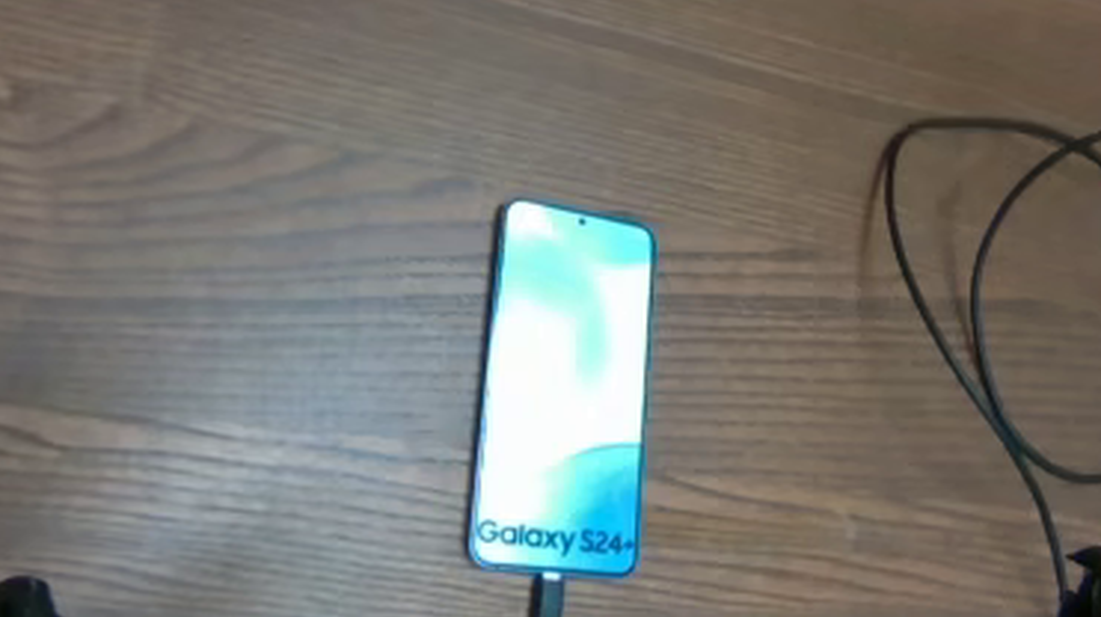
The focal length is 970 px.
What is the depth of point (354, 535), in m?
0.38
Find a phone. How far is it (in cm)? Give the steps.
Position in the image: (571, 301)
Endpoints: (552, 570), (572, 208)
Apparent span = √((572 − 552)² + (570 − 208)²) = 363 px
True span ≈ 15.8 cm
Depth = focal length × true span / apparent span = 970 × 15.8 / 363 = 42.2 cm
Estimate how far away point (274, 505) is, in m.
0.37
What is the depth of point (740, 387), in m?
0.46
